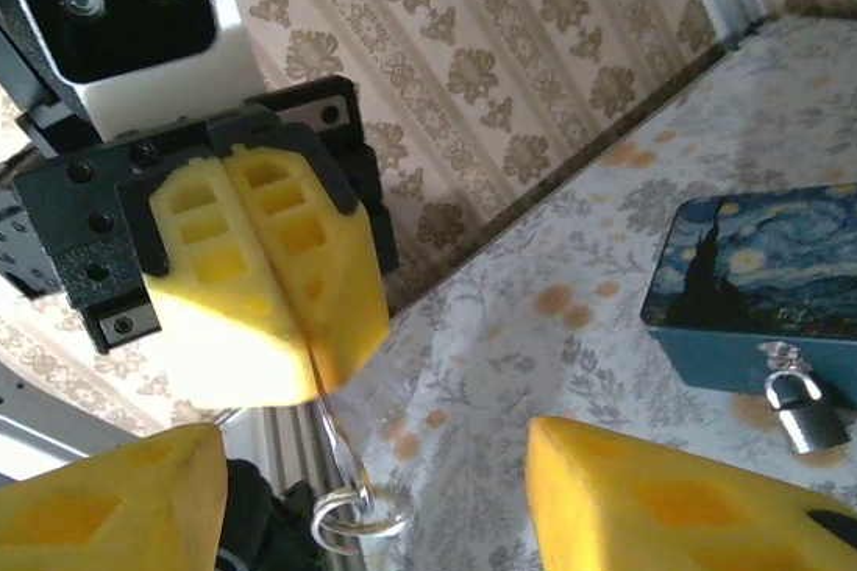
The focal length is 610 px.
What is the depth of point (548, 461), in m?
0.083
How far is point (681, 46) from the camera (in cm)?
78.9
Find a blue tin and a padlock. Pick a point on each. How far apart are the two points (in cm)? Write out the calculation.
Blue tin: at (757, 281), depth: about 39.3 cm
Padlock: at (812, 425), depth: about 36.3 cm
Gap in the image plane: about 8.5 cm
Depth gap = 39.3 - 36.3 = 3.0 cm
Straight-line distance = sqrt(gap in the image plane^2 + depth gap^2) = sqrt(8.5^2 + 3.0^2) = 9.0 cm
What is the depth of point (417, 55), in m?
0.718
